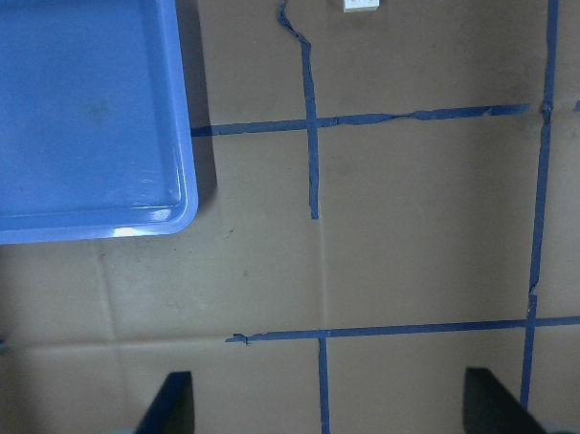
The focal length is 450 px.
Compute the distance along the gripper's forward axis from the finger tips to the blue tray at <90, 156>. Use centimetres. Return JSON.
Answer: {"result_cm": 32.3}
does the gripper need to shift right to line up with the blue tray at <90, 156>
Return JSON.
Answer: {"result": false}
